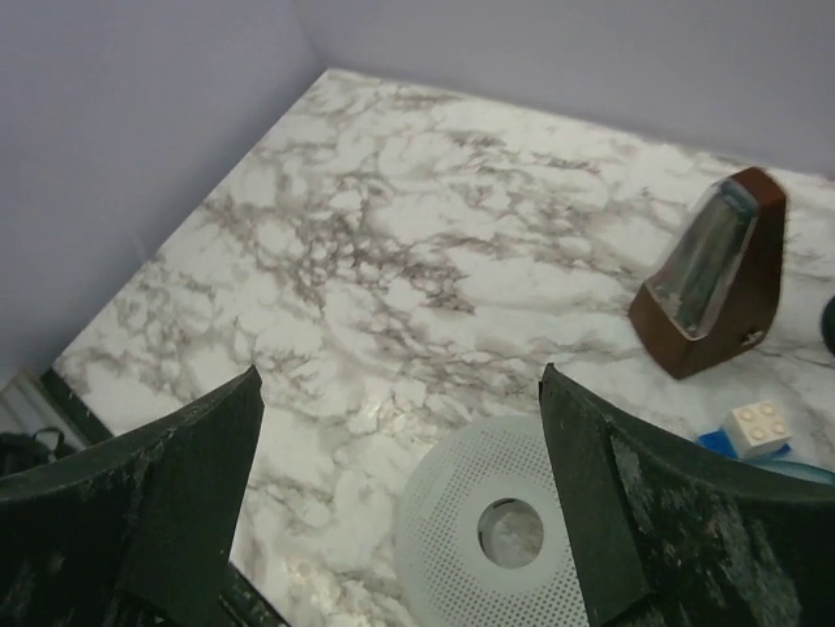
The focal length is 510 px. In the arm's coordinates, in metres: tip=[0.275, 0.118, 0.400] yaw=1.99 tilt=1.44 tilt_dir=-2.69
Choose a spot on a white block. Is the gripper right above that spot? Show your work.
White block: pixel (754, 427)
Going straight down, the gripper lands at: (526, 547)
Error right in the image ≈ 0.189 m
Error up in the image ≈ 0.072 m
Image right, in the arm's axes = (cos(yaw), sin(yaw)) = (cos(1.99), sin(1.99)) = (-0.407, 0.913)
Image up, in the arm's axes = (-sin(yaw), cos(yaw)) = (-0.913, -0.407)
Move = error right * image right + error up * image up = 0.189 * (-0.407, 0.913) + 0.072 * (-0.913, -0.407) = (-0.143, 0.143) m
Goal = tip + move = (0.275, 0.118) + (-0.143, 0.143) = (0.132, 0.261) m
Length of the move = sqrt((-0.143)^2 + 0.143^2) = 0.202 m
Lined up (within 0.02 m)? 0.202 >= 0.02, so no
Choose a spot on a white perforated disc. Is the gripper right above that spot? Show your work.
White perforated disc: pixel (491, 463)
Going straight down, the gripper lands at: (526, 547)
Error right in the image ≈ -0.022 m
Error up in the image ≈ 0.069 m
Image right, in the arm's axes = (cos(yaw), sin(yaw)) = (cos(1.99), sin(1.99)) = (-0.407, 0.913)
Image up, in the arm's axes = (-sin(yaw), cos(yaw)) = (-0.913, -0.407)
Move = error right * image right + error up * image up = -0.022 * (-0.407, 0.913) + 0.069 * (-0.913, -0.407) = (-0.054, -0.048) m
Goal = tip + move = (0.275, 0.118) + (-0.054, -0.048) = (0.221, 0.070) m
Length of the move = sqrt((-0.054)^2 + (-0.048)^2) = 0.072 m
Lined up (within 0.02 m)? 0.072 >= 0.02, so no
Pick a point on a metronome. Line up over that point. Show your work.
Metronome: pixel (706, 307)
Going straight down, the gripper lands at: (526, 547)
Error right in the image ≈ 0.177 m
Error up in the image ≈ 0.169 m
Image right, in the arm's axes = (cos(yaw), sin(yaw)) = (cos(1.99), sin(1.99)) = (-0.407, 0.913)
Image up, in the arm's axes = (-sin(yaw), cos(yaw)) = (-0.913, -0.407)
Move = error right * image right + error up * image up = 0.177 * (-0.407, 0.913) + 0.169 * (-0.913, -0.407) = (-0.226, 0.093) m
Goal = tip + move = (0.275, 0.118) + (-0.226, 0.093) = (0.049, 0.211) m
Length of the move = sqrt((-0.226)^2 + 0.093^2) = 0.244 m
Lined up before moving (within 0.02 m)? 0.244 >= 0.02, so no
